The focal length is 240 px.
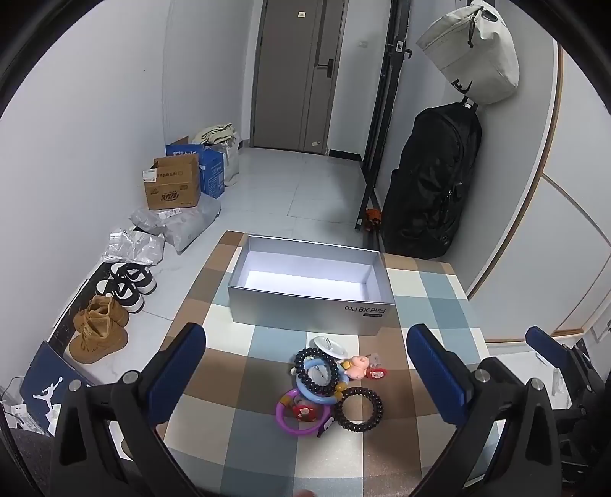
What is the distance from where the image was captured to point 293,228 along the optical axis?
3.969ft

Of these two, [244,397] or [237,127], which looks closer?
[244,397]

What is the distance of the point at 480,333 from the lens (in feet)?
0.930

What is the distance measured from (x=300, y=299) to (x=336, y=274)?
0.375 feet

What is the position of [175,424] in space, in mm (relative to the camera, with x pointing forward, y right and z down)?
(163, -127, 161)

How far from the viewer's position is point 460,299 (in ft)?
1.117

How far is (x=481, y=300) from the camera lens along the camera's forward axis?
487 millimetres

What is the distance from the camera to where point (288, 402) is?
197 mm

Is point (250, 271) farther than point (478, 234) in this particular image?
No

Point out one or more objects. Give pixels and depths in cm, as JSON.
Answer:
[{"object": "open box", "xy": [306, 310], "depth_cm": 25.1}, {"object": "checked desk", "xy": [428, 291], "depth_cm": 35.3}]

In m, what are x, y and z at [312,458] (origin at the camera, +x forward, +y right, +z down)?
(0.161, 0.007, 0.183)

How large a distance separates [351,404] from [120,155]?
1176mm

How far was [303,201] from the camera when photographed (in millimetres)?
1464

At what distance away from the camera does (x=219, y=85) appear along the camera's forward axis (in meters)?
1.419

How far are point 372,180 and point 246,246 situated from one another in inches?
36.84

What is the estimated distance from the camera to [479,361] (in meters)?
0.245

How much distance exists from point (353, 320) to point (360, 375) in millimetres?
66
